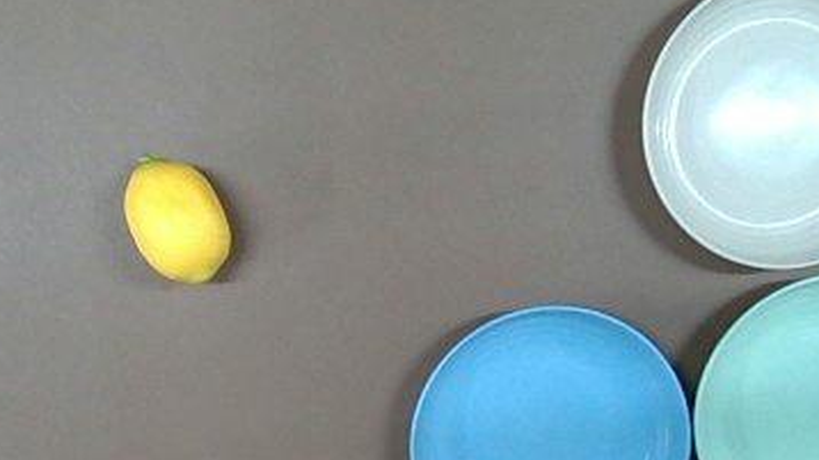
Input: Which one would be too big for the other's tight-fitting case, the lemon or the blue plate at (550, 433)?
A. the lemon
B. the blue plate
Output: B
Input: False or true: the lemon is not larger than the blue plate at (550, 433) in real life?
A. true
B. false
Output: A
Input: If the camera turned away from the lemon by mistake, from which edge of the view would the lemon leave, right or left?
A. left
B. right
Output: A
